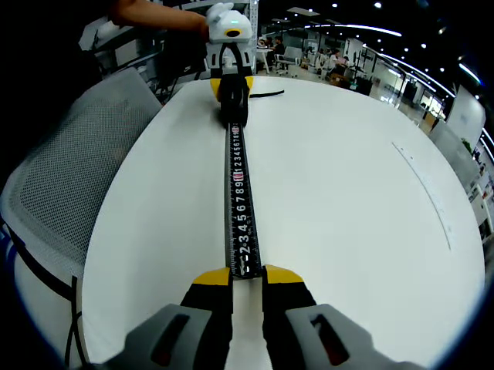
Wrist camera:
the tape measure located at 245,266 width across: 2.5 cm
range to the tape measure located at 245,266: 11.1 cm
